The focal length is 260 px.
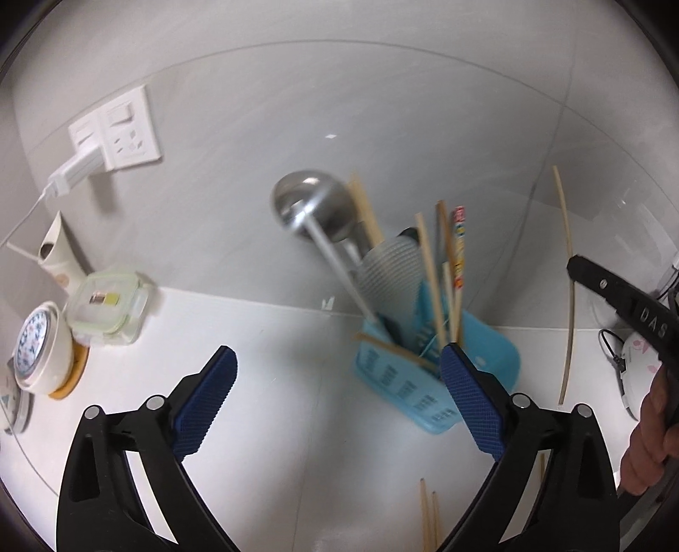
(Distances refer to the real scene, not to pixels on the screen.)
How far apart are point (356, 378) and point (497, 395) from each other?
270mm

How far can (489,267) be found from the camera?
28.1 centimetres

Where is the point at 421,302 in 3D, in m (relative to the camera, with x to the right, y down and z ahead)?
(0.089, 0.025, 0.265)

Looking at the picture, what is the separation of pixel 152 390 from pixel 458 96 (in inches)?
19.22

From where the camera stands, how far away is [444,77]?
0.141 metres

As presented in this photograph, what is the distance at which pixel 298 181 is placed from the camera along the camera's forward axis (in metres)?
0.170

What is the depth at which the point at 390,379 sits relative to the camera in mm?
262

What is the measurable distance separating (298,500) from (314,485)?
1.12 inches

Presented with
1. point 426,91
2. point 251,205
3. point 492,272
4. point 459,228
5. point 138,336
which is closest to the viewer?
point 426,91

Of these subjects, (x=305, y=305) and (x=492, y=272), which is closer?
(x=492, y=272)

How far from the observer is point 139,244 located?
319 mm

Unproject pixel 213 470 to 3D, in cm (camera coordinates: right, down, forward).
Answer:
(-14.9, 23.1, 22.7)

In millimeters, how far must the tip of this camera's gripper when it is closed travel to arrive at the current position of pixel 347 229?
85

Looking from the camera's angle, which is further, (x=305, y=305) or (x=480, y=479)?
(x=305, y=305)

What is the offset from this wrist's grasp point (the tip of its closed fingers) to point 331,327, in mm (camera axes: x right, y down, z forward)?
(-7, 34, 242)

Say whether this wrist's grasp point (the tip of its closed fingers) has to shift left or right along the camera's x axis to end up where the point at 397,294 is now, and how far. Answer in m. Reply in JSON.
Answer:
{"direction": "right", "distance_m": 0.054}

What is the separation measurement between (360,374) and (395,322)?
10.4 cm

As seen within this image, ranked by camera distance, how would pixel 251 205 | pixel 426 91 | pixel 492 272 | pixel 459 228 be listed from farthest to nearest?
pixel 492 272 → pixel 251 205 → pixel 459 228 → pixel 426 91

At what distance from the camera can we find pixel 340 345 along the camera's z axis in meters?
0.354

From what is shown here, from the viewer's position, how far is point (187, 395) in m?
0.071

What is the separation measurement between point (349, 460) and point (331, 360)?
0.445 ft

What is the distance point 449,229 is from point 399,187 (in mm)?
60

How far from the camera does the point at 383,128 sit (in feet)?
0.604

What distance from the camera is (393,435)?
27.2 cm

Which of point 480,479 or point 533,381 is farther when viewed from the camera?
point 533,381

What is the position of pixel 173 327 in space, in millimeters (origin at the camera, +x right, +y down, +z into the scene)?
(-260, 77, 355)

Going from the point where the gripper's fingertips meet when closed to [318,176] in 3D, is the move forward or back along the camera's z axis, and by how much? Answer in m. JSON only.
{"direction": "forward", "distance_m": 0.046}
